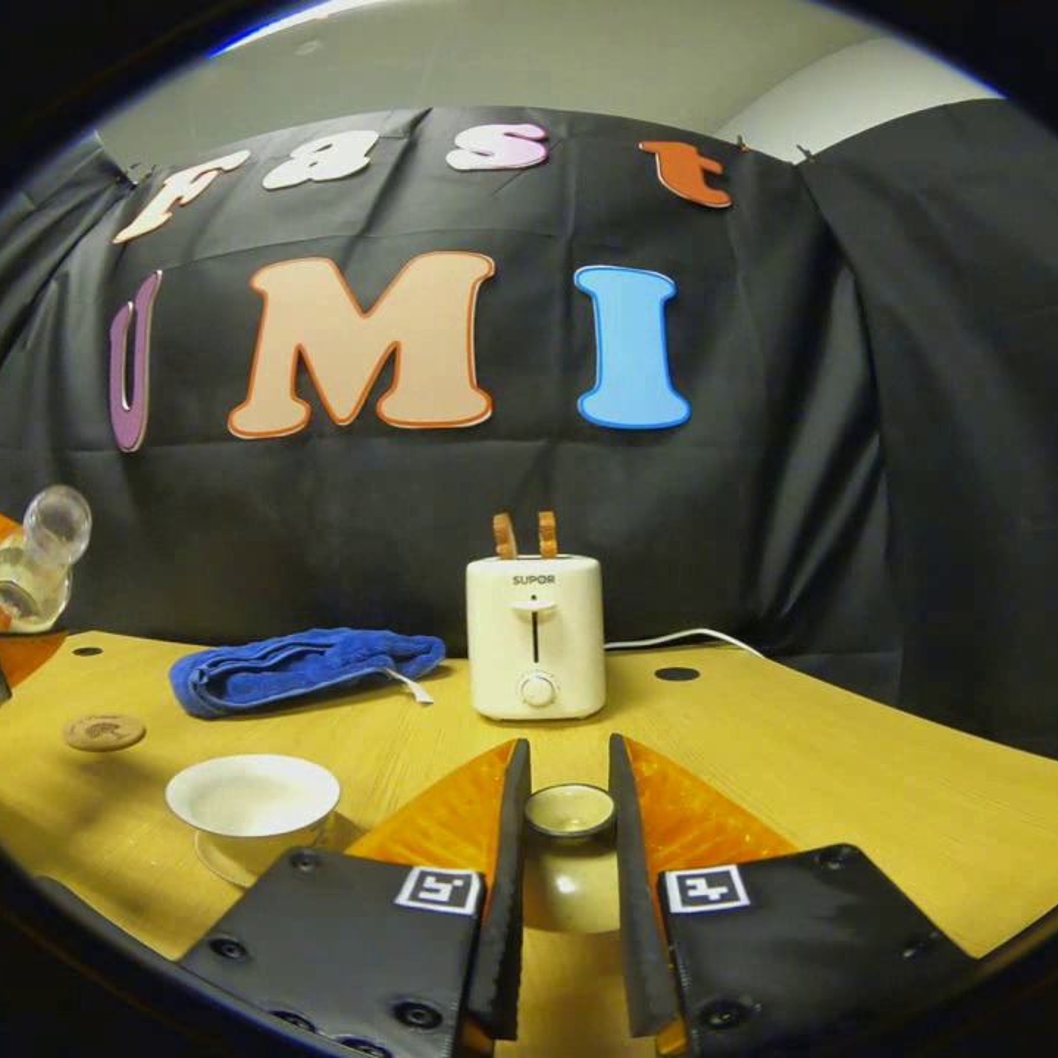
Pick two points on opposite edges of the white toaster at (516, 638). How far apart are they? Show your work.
Physical size ≈ 13.4 cm
Endpoints: (467, 640), (602, 635)
Size in the image = √((602 - 467)² + (640 - 635)²) = 135 px
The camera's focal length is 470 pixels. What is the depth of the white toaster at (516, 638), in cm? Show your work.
Distance = focal length · physical size / size in the image = 470 · 13.4 / 135 = 46.7 cm
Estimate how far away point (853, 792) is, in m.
0.239
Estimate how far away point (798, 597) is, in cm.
70.9
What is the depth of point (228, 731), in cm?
32.2
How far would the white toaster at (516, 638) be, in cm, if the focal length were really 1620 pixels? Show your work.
Distance = focal length · physical size / size in the image = 1620 · 13.4 / 135 = 160.8 cm
